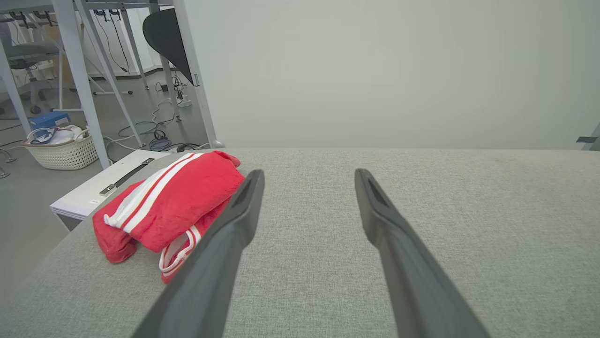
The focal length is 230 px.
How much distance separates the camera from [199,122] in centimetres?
156.6

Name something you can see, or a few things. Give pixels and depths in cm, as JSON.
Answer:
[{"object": "garment", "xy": [177, 201], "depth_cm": 24.0}]

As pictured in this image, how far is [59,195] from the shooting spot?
0.918 metres

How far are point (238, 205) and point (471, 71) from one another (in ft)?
2.353

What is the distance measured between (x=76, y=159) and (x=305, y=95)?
1.167 m

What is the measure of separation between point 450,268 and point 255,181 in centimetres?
24.6

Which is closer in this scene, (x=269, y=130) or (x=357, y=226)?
(x=357, y=226)

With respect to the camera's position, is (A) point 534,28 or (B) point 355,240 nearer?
(B) point 355,240

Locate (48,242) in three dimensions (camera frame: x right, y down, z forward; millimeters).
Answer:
(-849, 277, 725)

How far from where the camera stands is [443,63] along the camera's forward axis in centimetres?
56.6

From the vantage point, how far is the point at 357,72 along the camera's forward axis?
1.955ft

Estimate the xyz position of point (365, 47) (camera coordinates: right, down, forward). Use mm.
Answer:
(164, -281, 560)

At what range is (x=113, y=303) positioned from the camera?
0.217m

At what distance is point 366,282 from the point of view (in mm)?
225

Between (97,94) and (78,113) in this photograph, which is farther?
(97,94)

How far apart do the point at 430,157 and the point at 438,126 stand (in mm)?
302

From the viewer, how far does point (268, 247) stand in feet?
0.859

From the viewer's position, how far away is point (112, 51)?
85.95 inches
